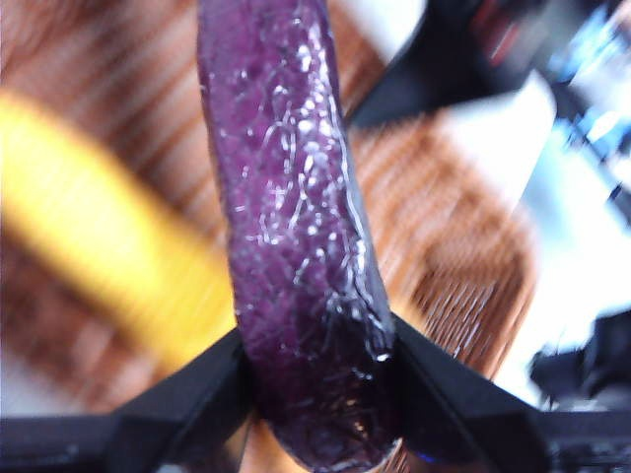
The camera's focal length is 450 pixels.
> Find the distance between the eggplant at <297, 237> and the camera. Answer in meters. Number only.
0.094
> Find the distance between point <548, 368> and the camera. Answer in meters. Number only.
0.455
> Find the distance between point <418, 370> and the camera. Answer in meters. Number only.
0.086
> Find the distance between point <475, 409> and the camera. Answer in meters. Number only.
0.069
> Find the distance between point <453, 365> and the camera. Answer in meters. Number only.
0.086
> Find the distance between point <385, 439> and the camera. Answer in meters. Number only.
0.098
